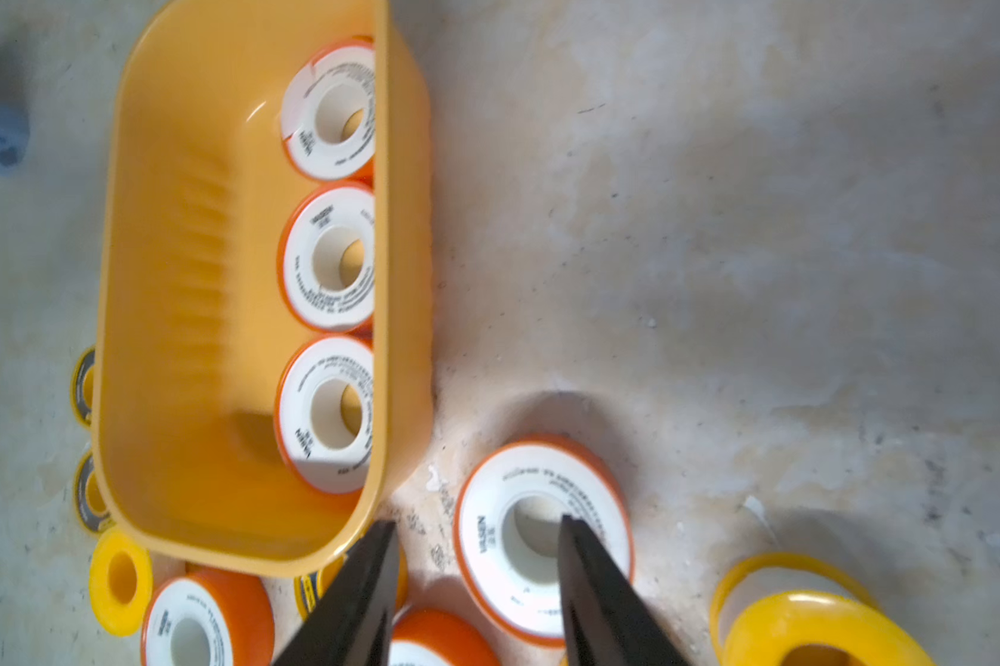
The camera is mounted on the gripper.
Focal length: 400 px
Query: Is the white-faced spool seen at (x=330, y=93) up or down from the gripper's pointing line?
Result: up
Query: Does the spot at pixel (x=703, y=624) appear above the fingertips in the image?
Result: no
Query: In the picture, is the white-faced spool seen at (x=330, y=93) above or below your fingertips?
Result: above
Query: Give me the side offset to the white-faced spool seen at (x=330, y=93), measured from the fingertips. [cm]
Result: left by 7.1
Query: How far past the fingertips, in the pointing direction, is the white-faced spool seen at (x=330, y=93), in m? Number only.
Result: 0.175
